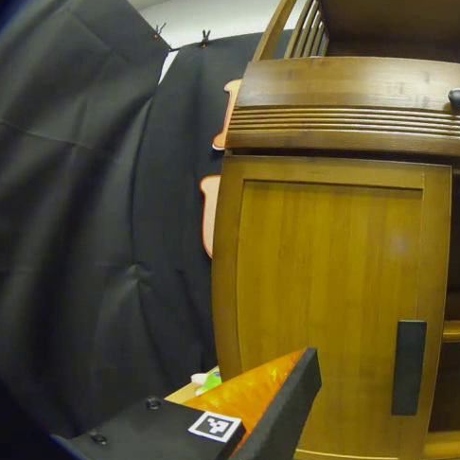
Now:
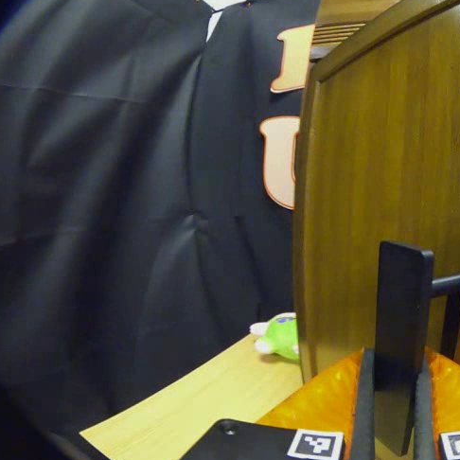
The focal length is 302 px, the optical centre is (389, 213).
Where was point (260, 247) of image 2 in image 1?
[199, 300]
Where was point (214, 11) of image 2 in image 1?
[170, 50]
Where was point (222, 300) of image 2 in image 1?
[166, 348]
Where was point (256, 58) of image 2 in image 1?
[202, 107]
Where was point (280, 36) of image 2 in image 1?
[227, 87]
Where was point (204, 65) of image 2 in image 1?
[153, 111]
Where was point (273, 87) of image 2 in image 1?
[214, 143]
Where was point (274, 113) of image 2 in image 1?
[214, 171]
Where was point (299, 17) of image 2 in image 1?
[247, 69]
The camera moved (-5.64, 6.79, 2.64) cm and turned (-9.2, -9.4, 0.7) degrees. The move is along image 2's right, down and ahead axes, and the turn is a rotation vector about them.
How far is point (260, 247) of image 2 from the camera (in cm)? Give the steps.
Same point in image 1: (199, 300)
Lens distortion: too large to triangulate
Depth ≈ 98.1 cm
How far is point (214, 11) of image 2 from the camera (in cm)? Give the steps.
Same point in image 1: (170, 50)
Lens distortion: too large to triangulate
Depth ≈ 86.6 cm
